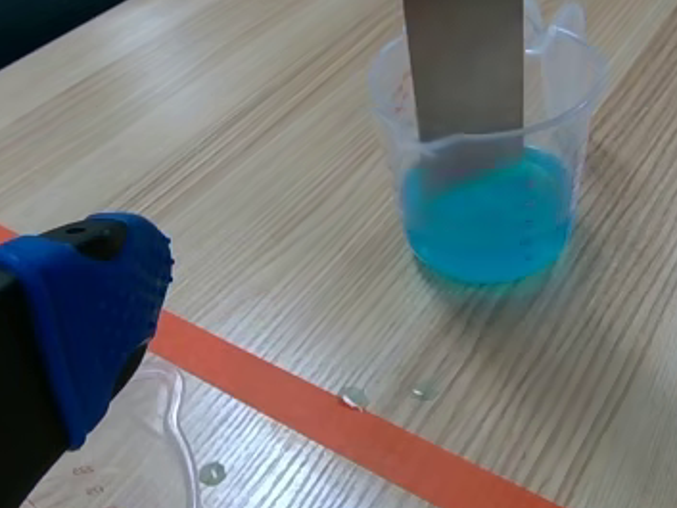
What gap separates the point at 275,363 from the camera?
312mm

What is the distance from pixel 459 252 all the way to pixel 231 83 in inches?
9.38

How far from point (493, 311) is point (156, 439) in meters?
0.141

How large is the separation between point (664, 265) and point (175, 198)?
9.69 inches

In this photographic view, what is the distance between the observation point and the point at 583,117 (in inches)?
10.65

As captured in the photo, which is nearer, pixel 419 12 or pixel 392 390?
pixel 419 12

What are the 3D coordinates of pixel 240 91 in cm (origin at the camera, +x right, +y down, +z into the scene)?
(-6.1, -10.3, 47.7)

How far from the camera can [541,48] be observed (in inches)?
12.32

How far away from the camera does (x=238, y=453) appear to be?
0.284 metres

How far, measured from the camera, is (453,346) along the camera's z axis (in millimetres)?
301

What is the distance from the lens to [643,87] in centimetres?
40.9

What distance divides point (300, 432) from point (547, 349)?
10.0 cm

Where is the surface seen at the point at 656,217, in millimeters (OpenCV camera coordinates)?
(146, -17, 332)

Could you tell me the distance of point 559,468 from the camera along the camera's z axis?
10.02 inches

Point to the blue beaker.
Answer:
[491, 192]

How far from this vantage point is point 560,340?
0.961 feet

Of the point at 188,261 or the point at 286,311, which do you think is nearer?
the point at 286,311

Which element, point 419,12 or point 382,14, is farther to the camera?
point 382,14
